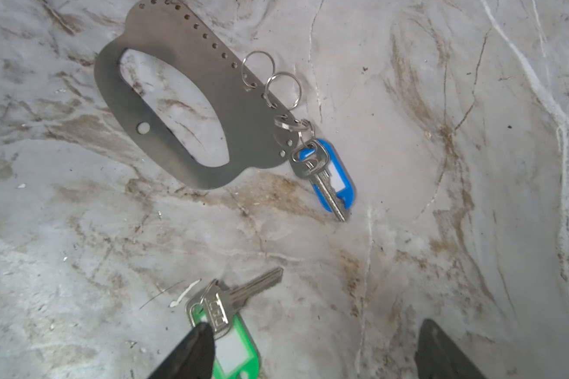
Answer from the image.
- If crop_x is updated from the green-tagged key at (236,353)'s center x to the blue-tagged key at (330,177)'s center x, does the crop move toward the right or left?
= right
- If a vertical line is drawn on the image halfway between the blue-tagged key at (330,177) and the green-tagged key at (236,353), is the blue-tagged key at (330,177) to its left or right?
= right
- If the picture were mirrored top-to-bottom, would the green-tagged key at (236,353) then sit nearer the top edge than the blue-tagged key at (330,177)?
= yes
